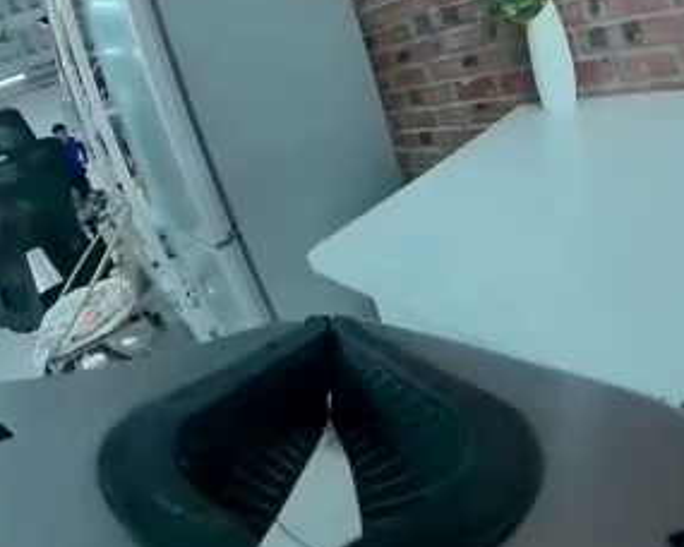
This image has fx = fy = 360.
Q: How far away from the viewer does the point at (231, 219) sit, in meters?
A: Roughly 0.675 m.
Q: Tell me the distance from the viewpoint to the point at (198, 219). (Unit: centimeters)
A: Roughly 65.0 cm.
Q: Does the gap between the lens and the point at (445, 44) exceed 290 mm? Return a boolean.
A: True
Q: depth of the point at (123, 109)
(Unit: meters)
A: Roughly 0.741 m.
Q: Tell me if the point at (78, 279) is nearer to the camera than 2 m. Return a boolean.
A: True
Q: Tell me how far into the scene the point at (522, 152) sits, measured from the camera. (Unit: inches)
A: Roughly 18.8 in.
